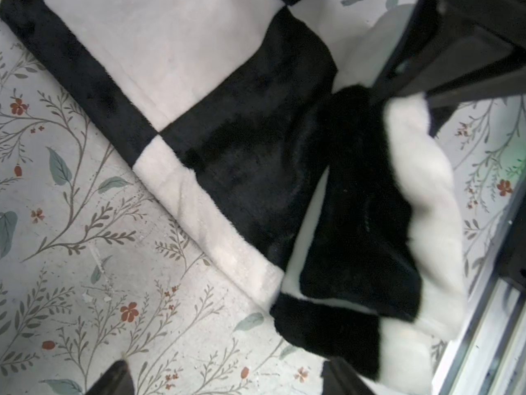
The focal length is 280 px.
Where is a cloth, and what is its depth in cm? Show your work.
Location: (303, 180)
Edge pixels: (167, 208), (343, 53)
Size in pixels = sqrt((343 - 167)**2 + (208 - 53)**2) = 235 px
Actual size ~ 20.4 cm
Distance = focal length * actual size / size in pixels = 280 * 20.4 / 235 = 24.3 cm
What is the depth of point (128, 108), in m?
0.215
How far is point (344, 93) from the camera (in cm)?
20.6
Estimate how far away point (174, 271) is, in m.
0.219
